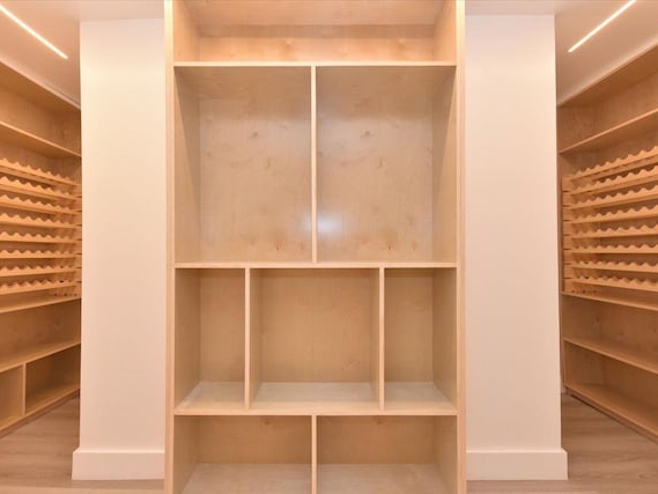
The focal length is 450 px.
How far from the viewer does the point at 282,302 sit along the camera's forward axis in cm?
217

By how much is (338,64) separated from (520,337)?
1.72 m

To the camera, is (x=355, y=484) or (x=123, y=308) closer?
(x=355, y=484)

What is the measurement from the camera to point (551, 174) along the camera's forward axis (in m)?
2.47

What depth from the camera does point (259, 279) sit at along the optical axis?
6.82 ft

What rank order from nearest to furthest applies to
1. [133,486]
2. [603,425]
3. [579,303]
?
[133,486] < [603,425] < [579,303]

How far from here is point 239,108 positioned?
7.07ft

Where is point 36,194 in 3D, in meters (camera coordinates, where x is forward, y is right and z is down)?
(3.46, -2.26, -0.40)

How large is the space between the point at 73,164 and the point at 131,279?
2333mm

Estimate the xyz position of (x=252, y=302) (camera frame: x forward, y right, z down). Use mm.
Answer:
(1892, -321, 233)

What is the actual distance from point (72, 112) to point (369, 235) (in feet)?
10.9

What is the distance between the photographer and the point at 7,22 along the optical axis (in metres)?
2.54

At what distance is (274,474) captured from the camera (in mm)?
2053

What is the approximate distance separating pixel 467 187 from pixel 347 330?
3.38 ft

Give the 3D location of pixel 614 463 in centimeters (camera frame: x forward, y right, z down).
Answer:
(266, 166, 126)

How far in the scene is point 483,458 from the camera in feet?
8.03

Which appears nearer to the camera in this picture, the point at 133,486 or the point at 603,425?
the point at 133,486

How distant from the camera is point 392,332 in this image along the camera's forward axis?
217 centimetres

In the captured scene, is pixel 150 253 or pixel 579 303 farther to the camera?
pixel 579 303

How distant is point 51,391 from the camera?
151 inches

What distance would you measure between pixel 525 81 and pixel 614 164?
4.53 ft

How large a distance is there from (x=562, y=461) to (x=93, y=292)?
271cm

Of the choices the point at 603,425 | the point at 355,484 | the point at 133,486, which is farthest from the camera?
the point at 603,425
